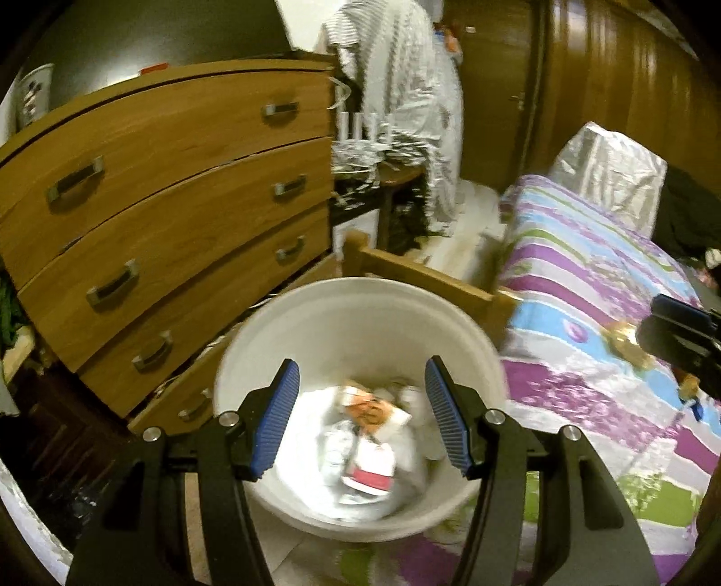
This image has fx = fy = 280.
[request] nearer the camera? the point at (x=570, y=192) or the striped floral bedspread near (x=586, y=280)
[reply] The striped floral bedspread near (x=586, y=280).
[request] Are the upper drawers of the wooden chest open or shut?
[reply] Shut
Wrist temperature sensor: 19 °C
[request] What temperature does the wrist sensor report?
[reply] 19 °C
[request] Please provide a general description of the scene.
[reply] The photograph shows an indoor room with a wooden chest of drawers on the left and a bed with a colourful striped bedspread on the right. A round white bin containing assorted wrappers stands between them, with the two fingers of a gripper in front of it. Striped fabric and brown wooden panelling are visible in the background.
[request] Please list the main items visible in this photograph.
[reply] Chest of drawers, white bin, bed, striped bedspread, draped fabric, gripper
